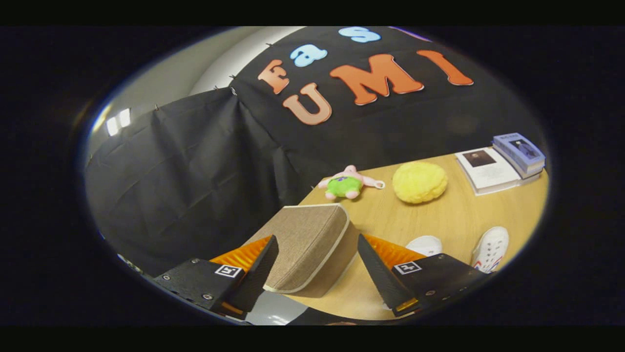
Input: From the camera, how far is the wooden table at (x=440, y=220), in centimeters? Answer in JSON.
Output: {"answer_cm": 27.7}
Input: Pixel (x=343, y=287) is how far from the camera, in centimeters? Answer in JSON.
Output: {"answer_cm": 25.7}
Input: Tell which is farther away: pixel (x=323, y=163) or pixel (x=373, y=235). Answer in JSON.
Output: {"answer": "pixel (x=323, y=163)"}
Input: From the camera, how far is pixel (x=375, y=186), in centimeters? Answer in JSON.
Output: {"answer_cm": 55.7}
